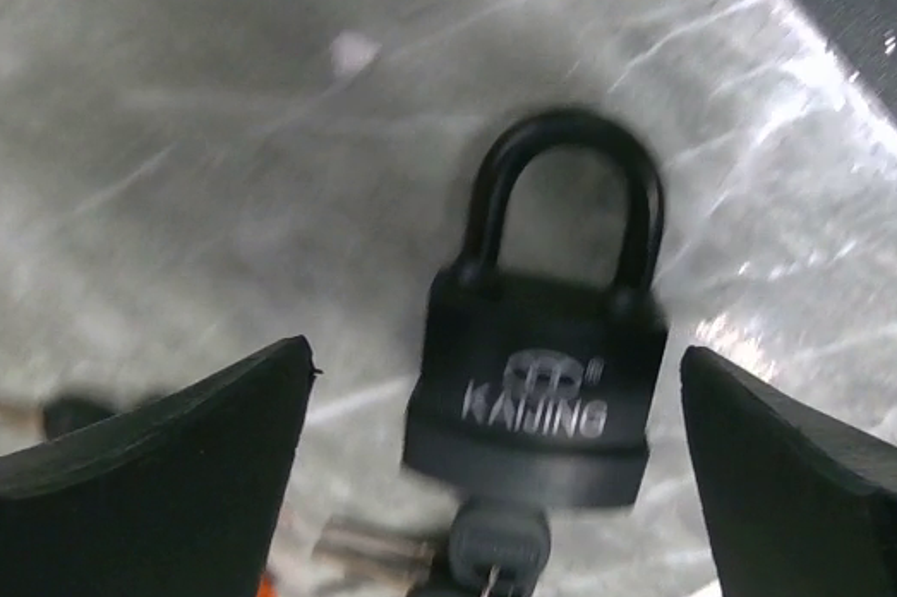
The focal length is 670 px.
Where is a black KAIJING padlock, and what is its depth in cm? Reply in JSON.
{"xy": [534, 391], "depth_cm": 14.4}
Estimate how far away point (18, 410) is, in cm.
19.0
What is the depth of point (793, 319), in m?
0.163
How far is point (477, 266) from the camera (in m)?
0.147
